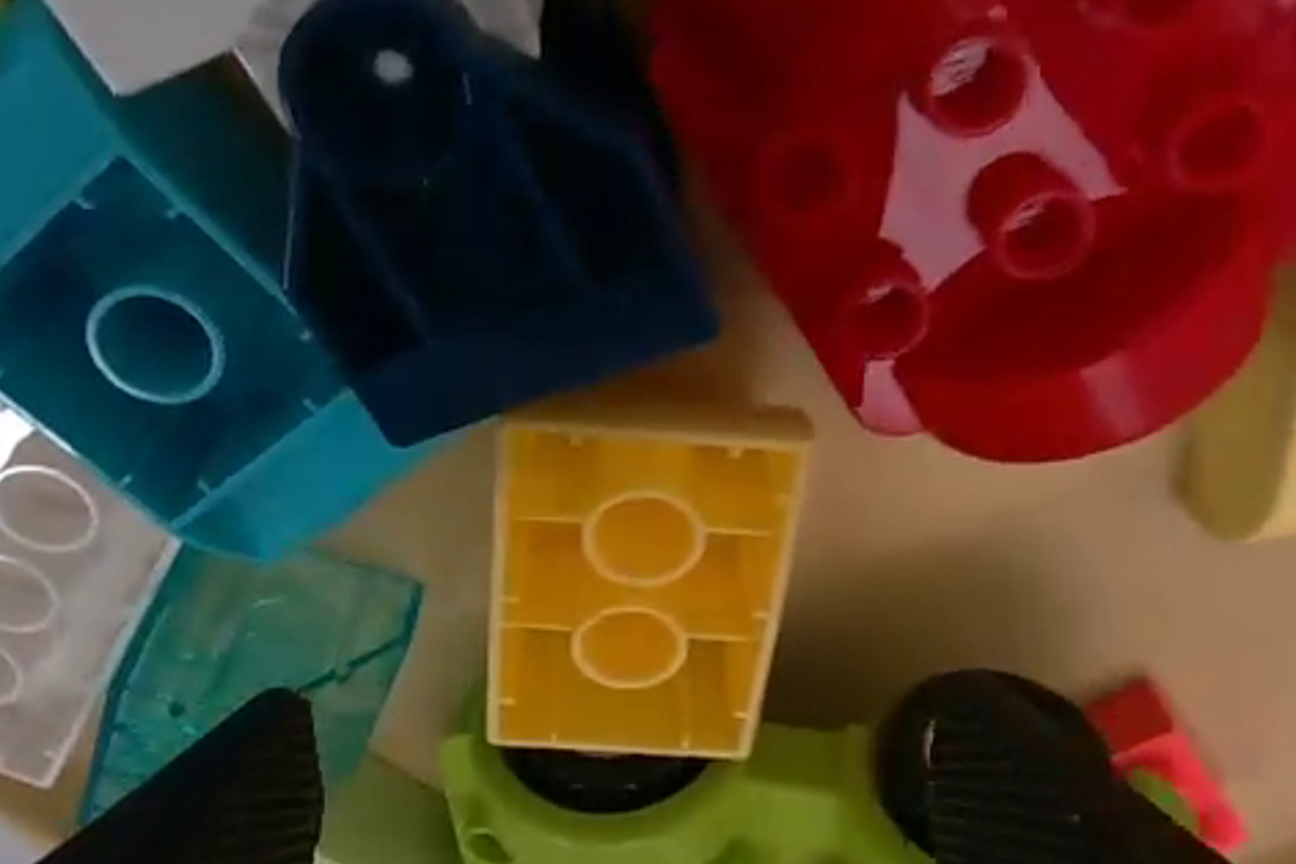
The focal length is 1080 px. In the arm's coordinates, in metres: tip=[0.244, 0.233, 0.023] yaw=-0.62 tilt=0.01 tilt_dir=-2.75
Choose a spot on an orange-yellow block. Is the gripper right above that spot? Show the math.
Orange-yellow block: at (642, 584)
Spot straight below the gripper: (629, 554)
Offset right in the picture: about 0.002 m
Offset up in the picture: about -0.004 m
Picture right, in the arm's axes = (cos(yaw), sin(yaw)) = (cos(-0.62), sin(-0.62)) = (0.814, -0.581)
Picture up, in the arm's axes = (-sin(yaw), cos(yaw)) = (0.581, 0.814)
Move = offset right * picture right + offset up * picture up = 0.002 * (0.814, -0.581) + (-0.004) * (0.581, 0.814) = (-0.001, -0.004) m
New position = tip + move = (0.244, 0.233) + (-0.001, -0.004) = (0.243, 0.229) m
Distance to move = sqrt((-0.001)^2 + (-0.004)^2) = 0.004 m
Lined up (within 0.02 m)? 0.004 < 0.02, so yes
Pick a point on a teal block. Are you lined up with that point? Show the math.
Teal block: at (136, 328)
Spot straight below the gripper: (629, 554)
Offset right in the picture: about -0.046 m
Offset up in the picture: about 0.031 m
Picture right, in the arm's axes = (cos(yaw), sin(yaw)) = (cos(-0.62), sin(-0.62)) = (0.814, -0.581)
Picture up, in the arm's axes = (-sin(yaw), cos(yaw)) = (0.581, 0.814)
Move = offset right * picture right + offset up * picture up = -0.046 * (0.814, -0.581) + 0.031 * (0.581, 0.814) = (-0.019, 0.052) m
New position = tip + move = (0.244, 0.233) + (-0.019, 0.052) = (0.225, 0.285) m
Distance to move = sqrt((-0.019)^2 + 0.052^2) = 0.055 m
Lined up (within 0.02 m)? 0.055 >= 0.02, so no
